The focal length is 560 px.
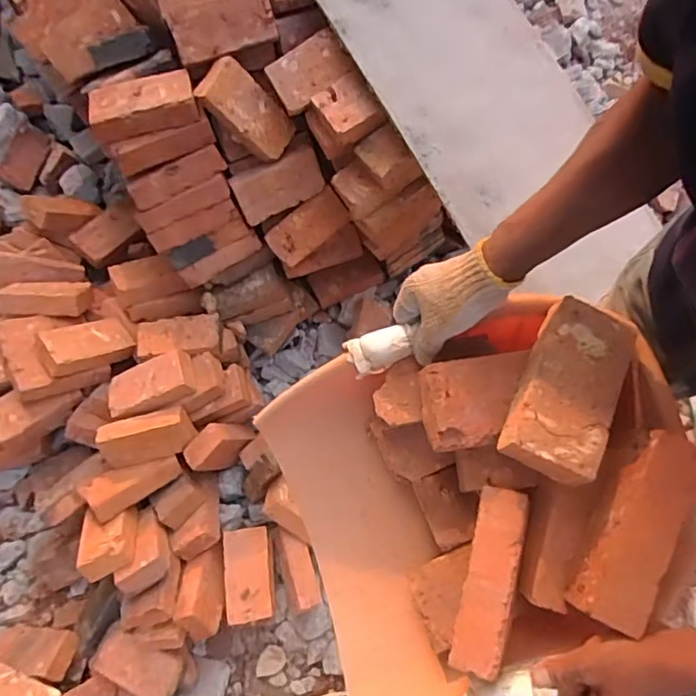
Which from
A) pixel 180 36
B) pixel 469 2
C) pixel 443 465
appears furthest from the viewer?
pixel 469 2

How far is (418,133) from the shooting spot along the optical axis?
32.91 inches

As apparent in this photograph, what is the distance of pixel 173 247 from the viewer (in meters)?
1.01

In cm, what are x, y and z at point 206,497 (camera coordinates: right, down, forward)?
(-25.6, 27.0, 104.6)

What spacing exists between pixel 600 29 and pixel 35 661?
1.94 m

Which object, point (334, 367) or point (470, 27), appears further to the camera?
point (470, 27)

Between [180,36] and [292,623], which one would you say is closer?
[180,36]

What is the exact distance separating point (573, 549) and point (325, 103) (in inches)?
27.94

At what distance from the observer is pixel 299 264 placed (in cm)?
109.2

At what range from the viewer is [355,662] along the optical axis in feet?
1.95

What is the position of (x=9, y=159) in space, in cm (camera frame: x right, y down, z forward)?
(-75.5, -42.2, 129.8)

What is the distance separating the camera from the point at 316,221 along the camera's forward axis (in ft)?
3.45

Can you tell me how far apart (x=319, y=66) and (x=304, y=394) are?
21.78 inches

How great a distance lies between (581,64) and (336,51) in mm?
962

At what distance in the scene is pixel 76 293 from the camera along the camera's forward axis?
1141 millimetres

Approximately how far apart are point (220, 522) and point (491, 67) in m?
0.94

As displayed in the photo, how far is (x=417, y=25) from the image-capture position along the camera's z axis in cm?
88.2

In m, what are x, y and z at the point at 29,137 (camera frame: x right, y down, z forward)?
(-0.717, -0.475, 1.306)

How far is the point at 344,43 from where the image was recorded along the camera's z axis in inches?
34.01

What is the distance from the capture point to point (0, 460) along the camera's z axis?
1101 mm

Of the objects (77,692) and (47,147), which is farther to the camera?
(47,147)

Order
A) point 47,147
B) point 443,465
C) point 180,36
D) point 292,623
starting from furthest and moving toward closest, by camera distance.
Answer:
point 47,147 > point 292,623 > point 180,36 > point 443,465

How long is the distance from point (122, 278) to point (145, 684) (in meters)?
0.72
